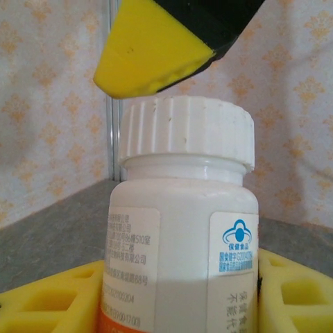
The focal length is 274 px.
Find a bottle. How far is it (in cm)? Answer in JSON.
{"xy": [183, 236], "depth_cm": 6.0}
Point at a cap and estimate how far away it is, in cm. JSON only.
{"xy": [186, 132], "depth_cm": 6.5}
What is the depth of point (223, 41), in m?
0.149
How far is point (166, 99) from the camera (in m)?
0.068
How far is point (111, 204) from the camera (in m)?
0.072
